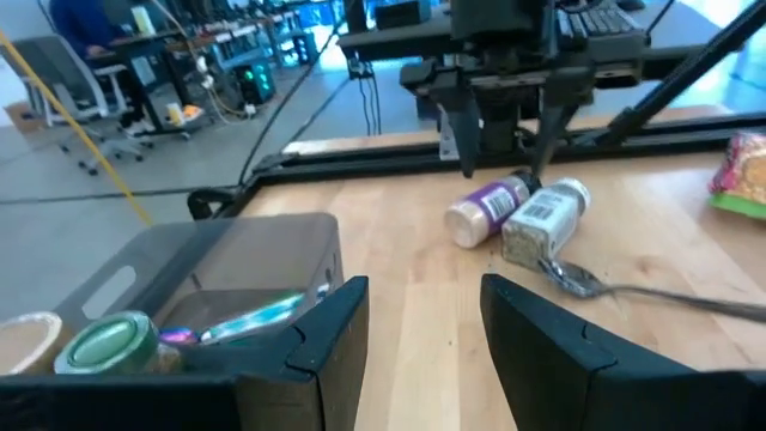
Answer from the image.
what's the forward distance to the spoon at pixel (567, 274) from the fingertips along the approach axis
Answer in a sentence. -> Along the gripper's pointing direction, the spoon at pixel (567, 274) lies ahead of the fingertips by 194 mm.
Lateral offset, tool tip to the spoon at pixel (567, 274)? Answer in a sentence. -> The side offset from the fingertips to the spoon at pixel (567, 274) works out to 143 mm right.
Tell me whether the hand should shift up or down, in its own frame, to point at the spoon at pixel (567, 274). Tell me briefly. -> It's down in the gripper's frame.
